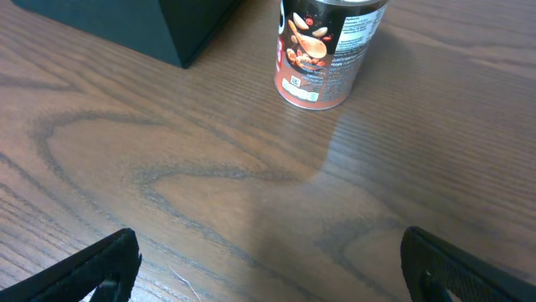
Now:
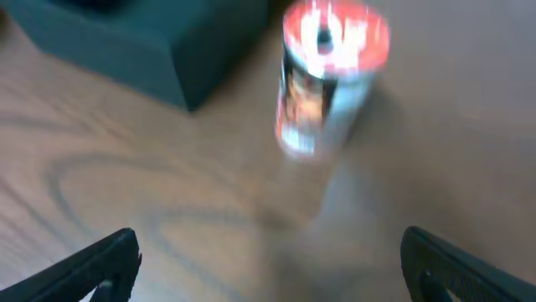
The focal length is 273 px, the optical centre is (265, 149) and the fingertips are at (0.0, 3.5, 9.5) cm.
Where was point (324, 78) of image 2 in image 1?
[331, 2]
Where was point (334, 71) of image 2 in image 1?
out of view
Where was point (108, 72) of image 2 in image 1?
[92, 26]
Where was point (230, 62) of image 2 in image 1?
[224, 11]
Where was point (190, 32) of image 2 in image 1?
out of view
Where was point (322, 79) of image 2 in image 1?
[329, 4]
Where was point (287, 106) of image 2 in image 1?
[287, 48]
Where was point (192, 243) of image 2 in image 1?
[191, 201]
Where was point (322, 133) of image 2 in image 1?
[327, 77]
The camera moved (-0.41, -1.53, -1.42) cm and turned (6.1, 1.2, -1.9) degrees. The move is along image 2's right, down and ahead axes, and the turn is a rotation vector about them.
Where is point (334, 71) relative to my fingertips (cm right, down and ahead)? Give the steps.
In image 1: out of view, so can't triangulate
Depth by eye ≈ 16.0 cm
Right of the camera = (x - centre x) · depth / focal length = (334 - 265) · 16.0 / 273 = 4.0 cm
Down from the camera = (y - centre y) · depth / focal length = (71 - 149) · 16.0 / 273 = -4.6 cm
From the fingertips = (right, down, depth) - fingertips = (4.0, -4.6, 16.0) - (0.0, 3.5, 9.5) = (4.0, -8.1, 6.5) cm
Between the fingers? no
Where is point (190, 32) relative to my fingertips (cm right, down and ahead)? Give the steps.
In image 1: out of view, so can't triangulate
Depth by eye ≈ 20.3 cm
Right of the camera = (x - centre x) · depth / focal length = (190 - 265) · 20.3 / 273 = -5.6 cm
Down from the camera = (y - centre y) · depth / focal length = (32 - 149) · 20.3 / 273 = -8.7 cm
From the fingertips = (right, down, depth) - fingertips = (-5.6, -8.7, 20.3) - (0.0, 3.5, 9.5) = (-5.6, -12.2, 10.8) cm
Between the fingers? no
